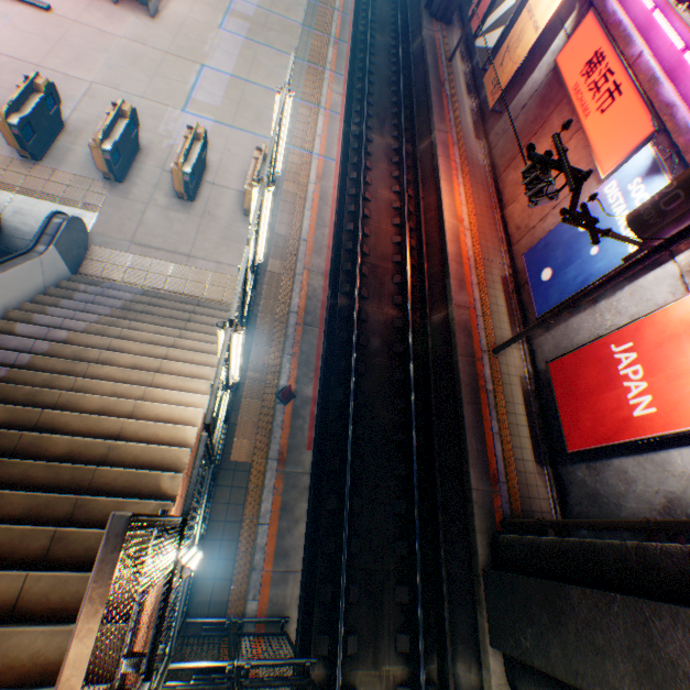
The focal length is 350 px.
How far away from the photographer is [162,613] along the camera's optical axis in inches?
116

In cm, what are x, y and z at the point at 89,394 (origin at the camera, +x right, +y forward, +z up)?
(-390, 539, -76)

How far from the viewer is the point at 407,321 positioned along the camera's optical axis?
12.7 m

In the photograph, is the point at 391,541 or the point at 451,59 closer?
the point at 391,541

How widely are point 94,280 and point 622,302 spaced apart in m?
13.6

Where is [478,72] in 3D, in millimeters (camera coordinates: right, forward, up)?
(7450, 19673, 15263)

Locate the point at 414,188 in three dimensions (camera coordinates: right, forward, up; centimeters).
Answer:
(330, 1675, 743)

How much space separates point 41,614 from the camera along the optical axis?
3183 millimetres

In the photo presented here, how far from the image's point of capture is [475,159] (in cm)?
1682

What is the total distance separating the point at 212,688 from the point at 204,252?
30.8 feet

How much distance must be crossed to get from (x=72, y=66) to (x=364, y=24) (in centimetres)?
1770

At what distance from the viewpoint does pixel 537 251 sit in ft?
38.6

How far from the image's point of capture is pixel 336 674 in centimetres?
777

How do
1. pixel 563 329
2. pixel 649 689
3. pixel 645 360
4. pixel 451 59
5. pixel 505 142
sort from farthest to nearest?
1. pixel 451 59
2. pixel 505 142
3. pixel 563 329
4. pixel 645 360
5. pixel 649 689

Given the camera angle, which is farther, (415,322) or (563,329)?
(415,322)

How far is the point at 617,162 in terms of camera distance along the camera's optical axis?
1005cm

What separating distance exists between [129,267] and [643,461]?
1357 cm

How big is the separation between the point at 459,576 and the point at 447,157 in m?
16.3

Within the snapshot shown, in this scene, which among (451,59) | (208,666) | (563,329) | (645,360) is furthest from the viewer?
(451,59)

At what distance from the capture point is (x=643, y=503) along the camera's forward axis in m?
8.03

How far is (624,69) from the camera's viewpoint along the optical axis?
10392mm

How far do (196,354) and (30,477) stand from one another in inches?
130

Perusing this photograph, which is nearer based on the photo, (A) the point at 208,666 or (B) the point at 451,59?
(A) the point at 208,666
